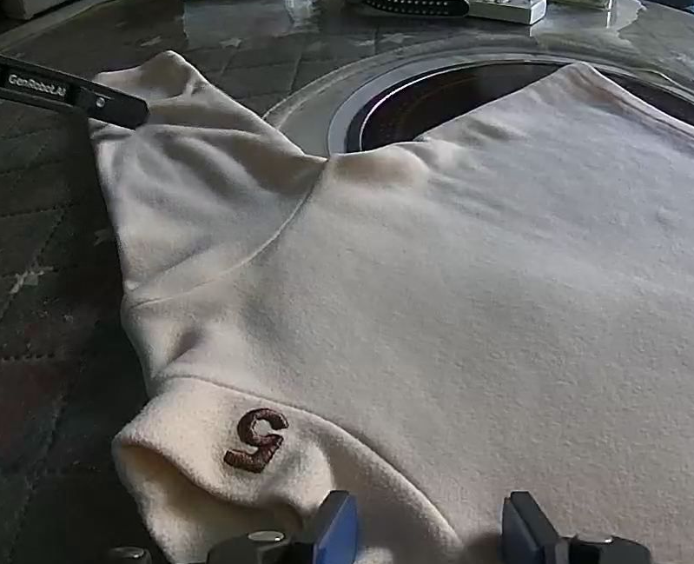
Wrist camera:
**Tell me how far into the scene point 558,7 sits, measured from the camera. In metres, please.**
approx. 0.539 metres

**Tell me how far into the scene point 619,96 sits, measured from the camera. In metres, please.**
approx. 0.367 metres

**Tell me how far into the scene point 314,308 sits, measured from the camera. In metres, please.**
approx. 0.231 metres

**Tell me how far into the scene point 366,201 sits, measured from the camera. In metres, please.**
approx. 0.284 metres

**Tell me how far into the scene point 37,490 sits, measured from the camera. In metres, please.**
approx. 0.188 metres

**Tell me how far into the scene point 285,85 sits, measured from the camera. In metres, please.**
approx. 0.416 metres

